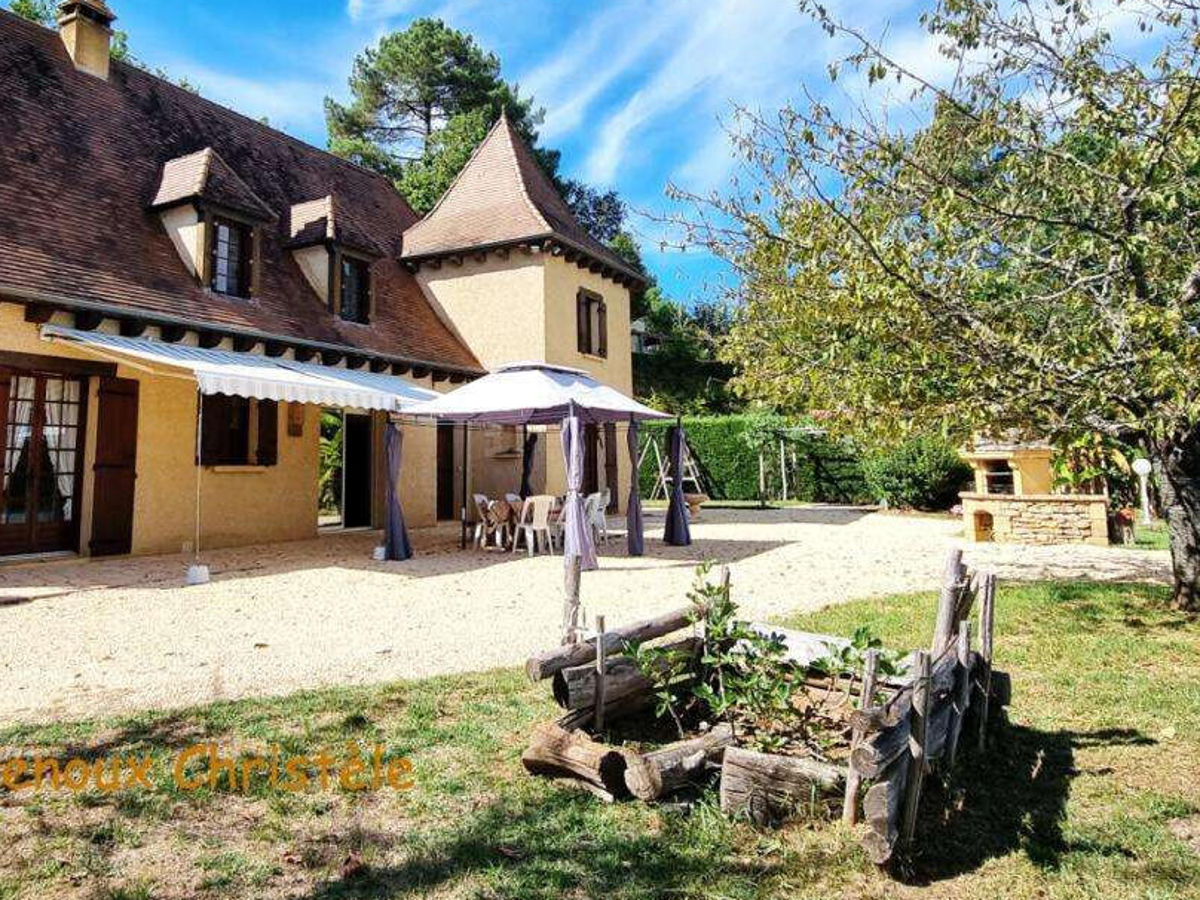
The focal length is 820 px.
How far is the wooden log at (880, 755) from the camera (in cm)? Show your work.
Edge pixels: (854, 768), (908, 728)
True size ≈ 26.9 cm
Size in pixels = √((908 - 854)² + (768 - 728)²) = 67 px
Distance = focal length × true size / size in pixels = 820 × 26.9 / 67 = 329.2 cm
